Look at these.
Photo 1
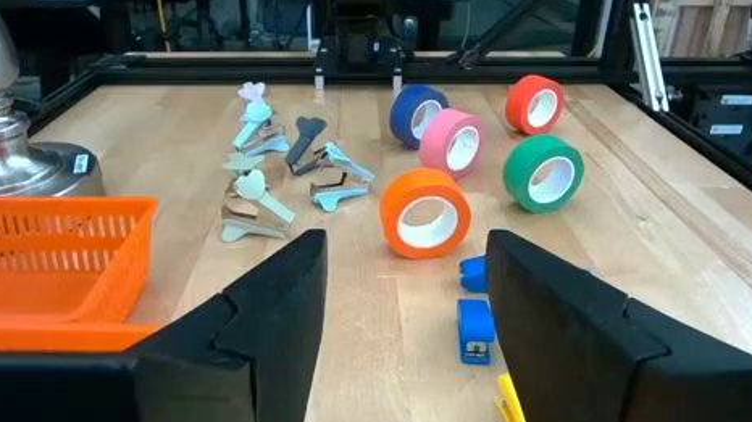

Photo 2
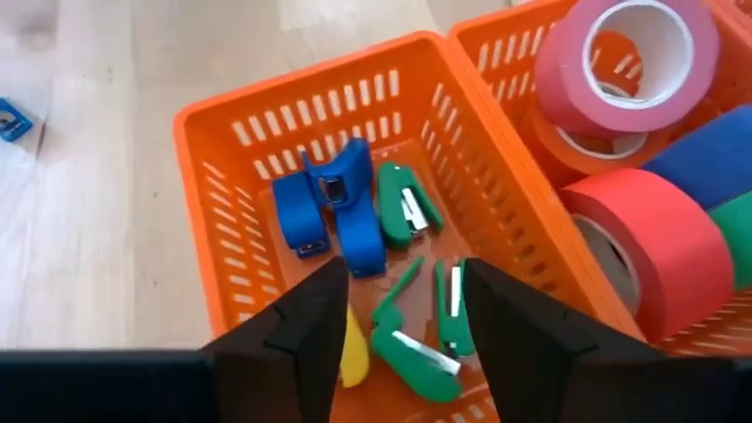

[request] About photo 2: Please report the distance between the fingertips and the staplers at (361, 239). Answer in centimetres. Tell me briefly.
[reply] Something like 5.5 cm.
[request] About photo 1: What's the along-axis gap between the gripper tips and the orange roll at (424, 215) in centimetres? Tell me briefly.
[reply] 25.7 cm ahead.
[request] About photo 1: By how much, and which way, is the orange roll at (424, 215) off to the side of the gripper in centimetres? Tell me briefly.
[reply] 4.0 cm to the right, more or less.
